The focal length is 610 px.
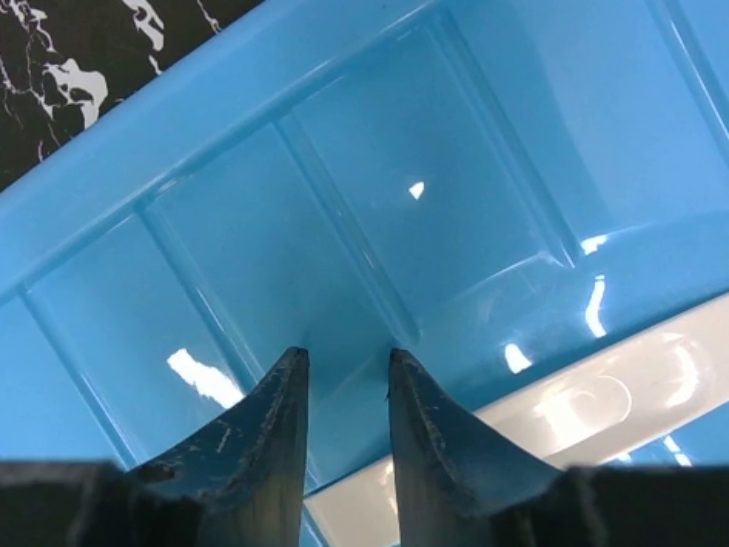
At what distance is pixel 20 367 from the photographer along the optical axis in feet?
0.54

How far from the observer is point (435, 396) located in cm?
10.8

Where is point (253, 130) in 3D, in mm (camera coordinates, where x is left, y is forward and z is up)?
(27, 146, 35)

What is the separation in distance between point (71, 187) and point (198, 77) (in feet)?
0.14

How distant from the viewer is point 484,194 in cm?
14.2

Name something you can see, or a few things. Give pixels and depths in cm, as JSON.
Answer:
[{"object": "white strip", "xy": [660, 358], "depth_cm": 13.9}]

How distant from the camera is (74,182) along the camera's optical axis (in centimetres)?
15.0

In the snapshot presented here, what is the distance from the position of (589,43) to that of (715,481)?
0.405 ft

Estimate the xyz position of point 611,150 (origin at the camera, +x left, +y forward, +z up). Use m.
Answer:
(-0.056, 0.138, 0.028)

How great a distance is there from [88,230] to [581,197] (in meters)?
0.12

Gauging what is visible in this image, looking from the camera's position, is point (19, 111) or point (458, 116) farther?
point (19, 111)

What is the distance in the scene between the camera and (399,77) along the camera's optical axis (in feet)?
0.46

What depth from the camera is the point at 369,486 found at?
0.509ft

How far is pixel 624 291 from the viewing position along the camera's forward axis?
141 mm

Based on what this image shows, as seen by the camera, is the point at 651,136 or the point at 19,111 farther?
the point at 19,111

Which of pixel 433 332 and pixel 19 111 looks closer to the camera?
pixel 433 332

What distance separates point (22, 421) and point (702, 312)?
0.589 feet

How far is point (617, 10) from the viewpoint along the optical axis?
0.442ft
